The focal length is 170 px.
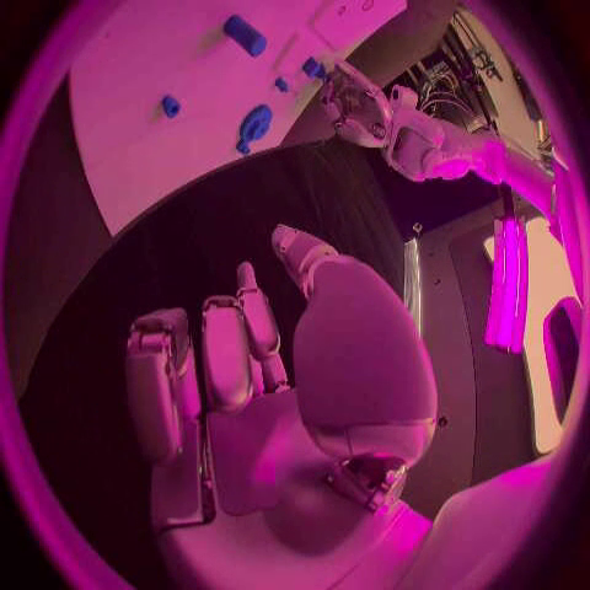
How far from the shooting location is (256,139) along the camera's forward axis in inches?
9.32

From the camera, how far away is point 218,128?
172mm

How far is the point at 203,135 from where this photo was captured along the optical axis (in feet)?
0.533

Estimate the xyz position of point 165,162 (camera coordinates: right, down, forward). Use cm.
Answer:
(-15.5, -12.9, 14.3)

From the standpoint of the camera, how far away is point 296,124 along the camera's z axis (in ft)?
1.093

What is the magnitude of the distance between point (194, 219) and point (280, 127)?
0.245 meters

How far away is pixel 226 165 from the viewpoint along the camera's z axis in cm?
27.0

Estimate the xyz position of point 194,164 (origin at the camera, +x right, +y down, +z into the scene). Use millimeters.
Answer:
(-146, -158, 195)

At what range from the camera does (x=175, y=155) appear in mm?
149

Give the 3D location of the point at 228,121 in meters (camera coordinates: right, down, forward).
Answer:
(-0.089, -0.195, 0.174)

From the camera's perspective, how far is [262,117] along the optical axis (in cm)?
20.4

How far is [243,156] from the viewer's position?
295 mm

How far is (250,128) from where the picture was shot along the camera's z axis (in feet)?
0.685
